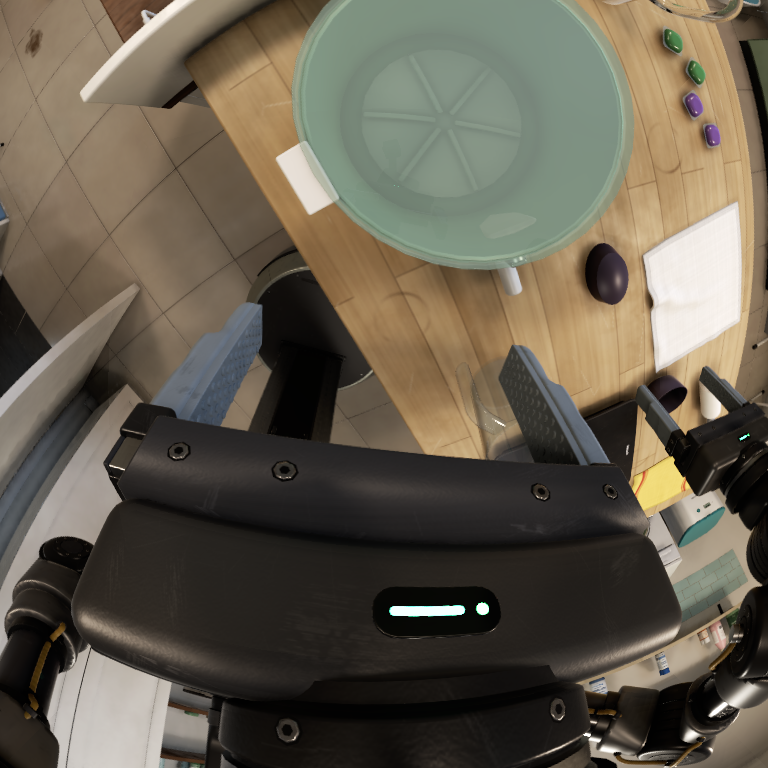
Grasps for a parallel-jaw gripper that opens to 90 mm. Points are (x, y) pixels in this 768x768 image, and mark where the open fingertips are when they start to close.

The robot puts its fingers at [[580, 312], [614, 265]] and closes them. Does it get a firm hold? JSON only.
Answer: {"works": false, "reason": "finger_hits_object"}

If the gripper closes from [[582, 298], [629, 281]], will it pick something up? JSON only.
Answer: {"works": true}

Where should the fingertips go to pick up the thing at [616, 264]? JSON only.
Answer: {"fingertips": [[580, 275], [626, 260]]}

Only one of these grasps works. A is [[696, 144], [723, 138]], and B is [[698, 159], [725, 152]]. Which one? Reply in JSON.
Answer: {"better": "A", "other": "misses"}

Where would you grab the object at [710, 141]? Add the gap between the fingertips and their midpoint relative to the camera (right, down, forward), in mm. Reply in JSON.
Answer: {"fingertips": [[705, 114], [712, 156]], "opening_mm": 67, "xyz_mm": [481, -368, 259]}

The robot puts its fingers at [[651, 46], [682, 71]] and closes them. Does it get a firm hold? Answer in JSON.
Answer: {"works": false, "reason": "misses"}

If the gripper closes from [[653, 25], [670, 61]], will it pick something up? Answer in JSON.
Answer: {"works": false, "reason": "slips"}

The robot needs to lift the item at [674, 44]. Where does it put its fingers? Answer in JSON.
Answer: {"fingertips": [[660, 23], [678, 59]]}

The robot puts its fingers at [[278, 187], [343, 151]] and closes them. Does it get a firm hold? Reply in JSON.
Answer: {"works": true}

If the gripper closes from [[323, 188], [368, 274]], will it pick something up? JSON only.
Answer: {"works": false, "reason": "finger_hits_object"}

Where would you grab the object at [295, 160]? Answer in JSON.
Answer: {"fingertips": [[287, 191], [341, 161]]}

